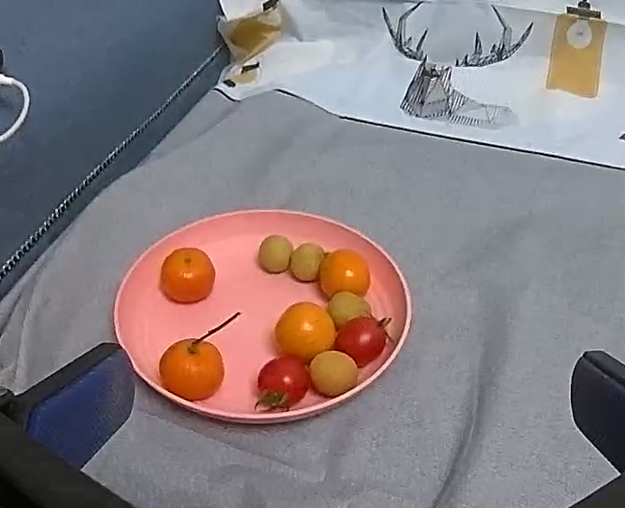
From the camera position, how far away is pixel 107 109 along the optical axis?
566 mm

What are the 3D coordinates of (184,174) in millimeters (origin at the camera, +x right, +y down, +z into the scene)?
(-114, -70, 593)

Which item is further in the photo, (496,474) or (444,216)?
(444,216)

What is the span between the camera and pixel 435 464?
0.381 metres

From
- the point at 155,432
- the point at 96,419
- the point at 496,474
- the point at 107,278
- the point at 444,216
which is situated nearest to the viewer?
the point at 96,419

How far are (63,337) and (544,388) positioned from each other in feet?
1.058

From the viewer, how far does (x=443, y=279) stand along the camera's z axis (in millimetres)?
509

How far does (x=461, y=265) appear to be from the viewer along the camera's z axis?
51.8 cm

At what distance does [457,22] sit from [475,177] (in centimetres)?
24.3

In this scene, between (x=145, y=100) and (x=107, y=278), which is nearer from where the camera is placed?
(x=107, y=278)

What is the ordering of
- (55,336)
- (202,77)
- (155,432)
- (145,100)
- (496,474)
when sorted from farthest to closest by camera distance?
(202,77)
(145,100)
(55,336)
(155,432)
(496,474)

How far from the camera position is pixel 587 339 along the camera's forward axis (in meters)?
0.447

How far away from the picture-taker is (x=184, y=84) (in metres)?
0.701

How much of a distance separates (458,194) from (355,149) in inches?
4.54

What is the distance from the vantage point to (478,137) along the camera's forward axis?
66.1 cm

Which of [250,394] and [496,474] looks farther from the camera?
[250,394]

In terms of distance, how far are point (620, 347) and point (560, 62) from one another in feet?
1.352

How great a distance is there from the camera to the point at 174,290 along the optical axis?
476 millimetres

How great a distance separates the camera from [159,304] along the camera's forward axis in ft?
1.577

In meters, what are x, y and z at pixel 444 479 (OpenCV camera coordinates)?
(0.074, 0.131, 0.373)

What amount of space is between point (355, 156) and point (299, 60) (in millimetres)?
205

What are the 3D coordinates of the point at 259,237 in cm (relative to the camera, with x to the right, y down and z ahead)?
(-4.2, -1.3, 53.2)

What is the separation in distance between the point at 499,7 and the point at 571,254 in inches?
13.64
